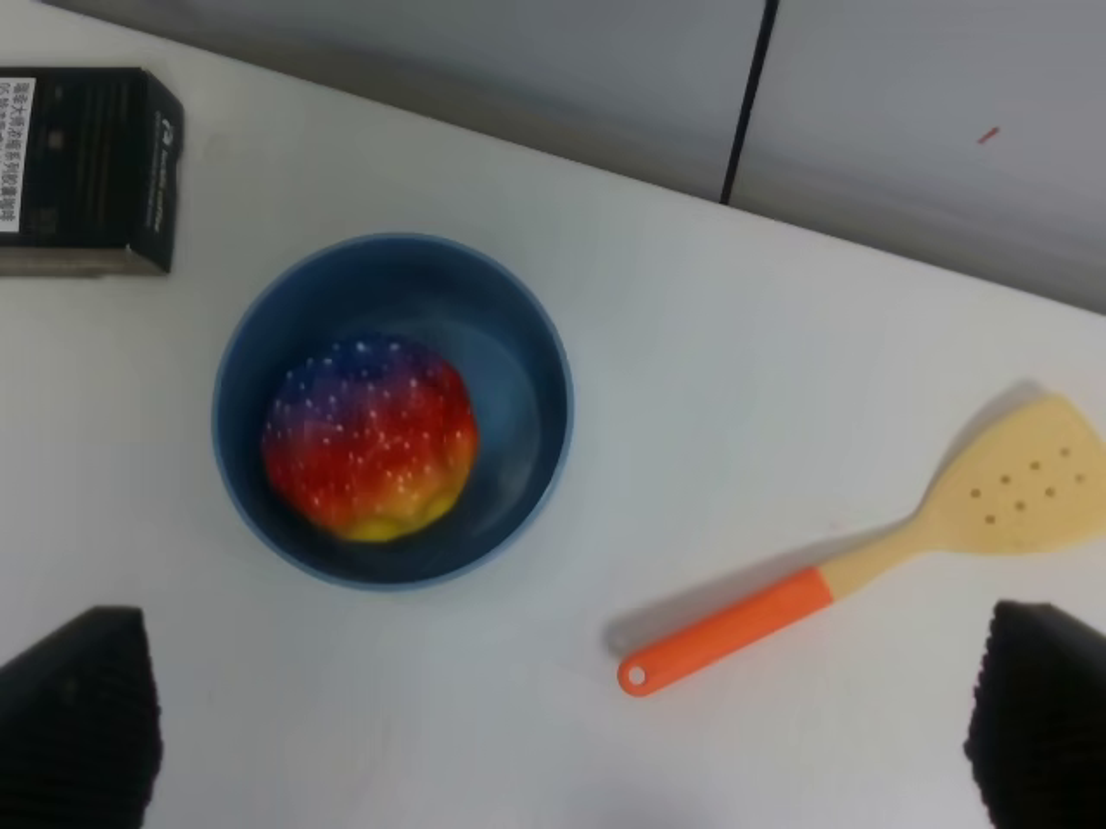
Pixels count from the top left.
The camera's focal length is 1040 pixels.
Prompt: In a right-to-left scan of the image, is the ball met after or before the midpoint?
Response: After.

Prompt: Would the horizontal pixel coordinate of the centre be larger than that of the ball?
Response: Yes.

